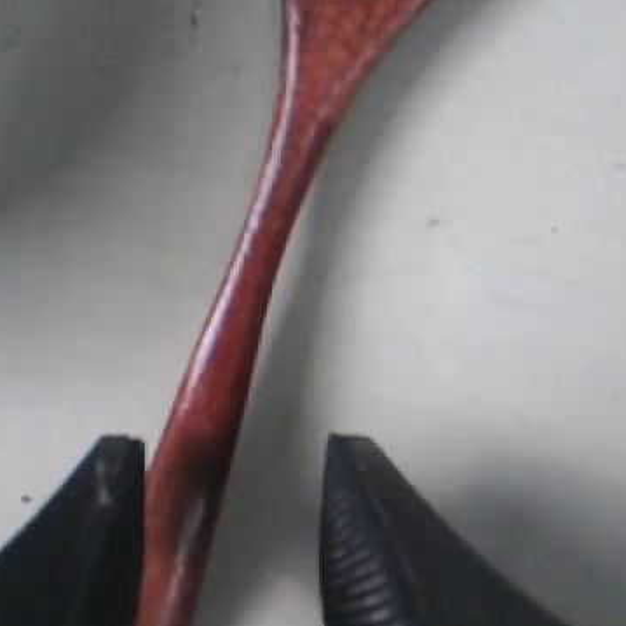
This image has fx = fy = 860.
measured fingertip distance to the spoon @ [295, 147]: 0.05 m
